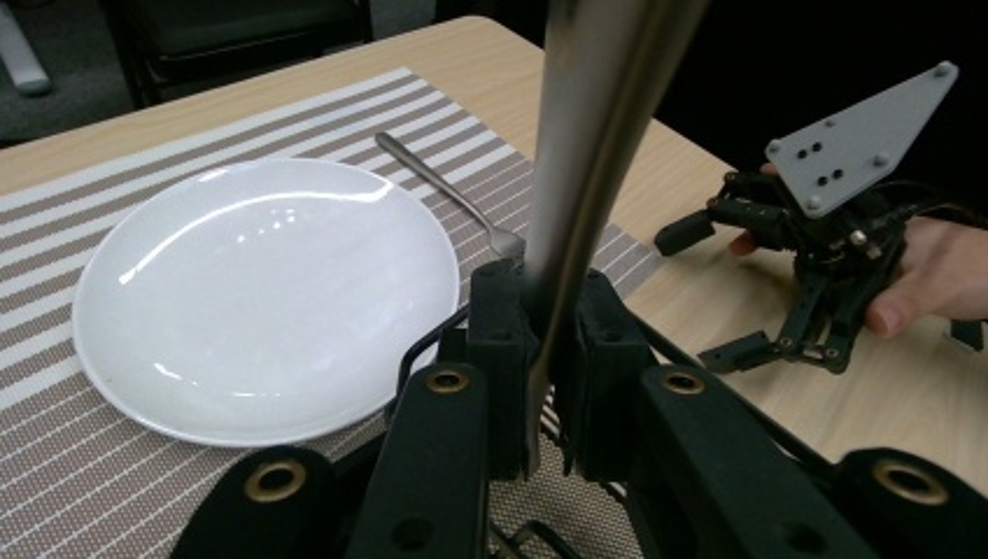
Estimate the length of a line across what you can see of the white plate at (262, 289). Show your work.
Real size ≈ 19.6 cm
Edge pixels: (73, 302), (457, 302)
Apparent size = 457 − 73 = 384 px
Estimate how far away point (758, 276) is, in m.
0.368
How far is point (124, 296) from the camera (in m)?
0.270
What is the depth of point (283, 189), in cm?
33.5
